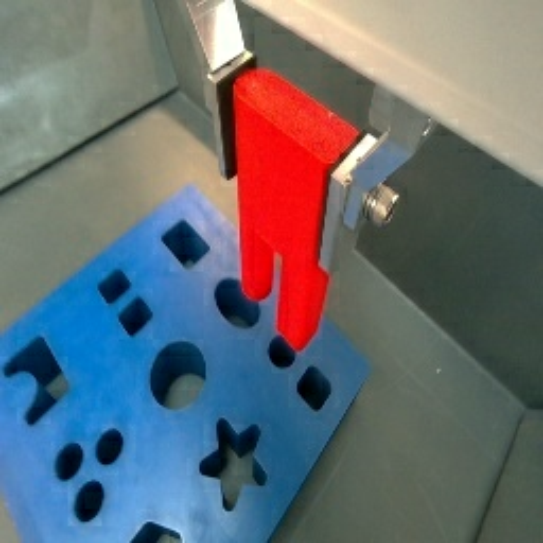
1. Guess how far the spot at pixel 62,115 is from the lens. In centimetres, please. Tell me briefly.
Somewhere near 43.2 centimetres.
2. Can you tell me whether the spot at pixel 438,160 or the spot at pixel 310,211 is closer to the camera? Tell me briefly.
Going with the spot at pixel 310,211.
3. Tell me the distance from the viewpoint to the spot at pixel 24,200. In centimetres, please. Tell me briefly.
Approximately 39.5 centimetres.
4. Which is the closer of the two, the spot at pixel 414,259 or the spot at pixel 37,136? Tell me briefly.
Pretty sure it's the spot at pixel 414,259.
